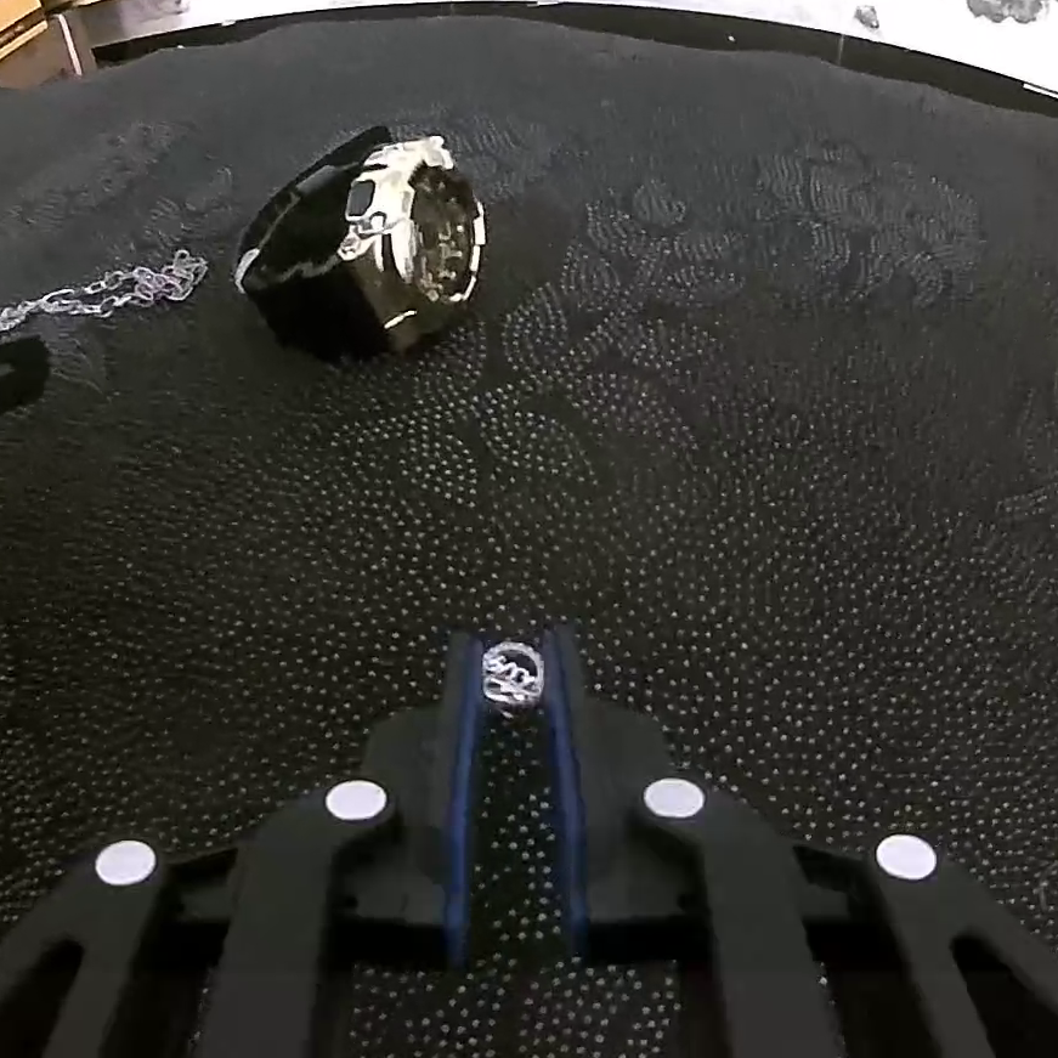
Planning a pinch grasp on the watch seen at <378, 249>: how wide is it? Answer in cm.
Around 6.5 cm

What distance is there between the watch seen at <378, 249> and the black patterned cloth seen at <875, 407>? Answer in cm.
Around 13.1 cm

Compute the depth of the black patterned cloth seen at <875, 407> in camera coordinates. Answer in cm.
Around 17.9 cm

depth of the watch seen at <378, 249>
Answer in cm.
Around 16.4 cm

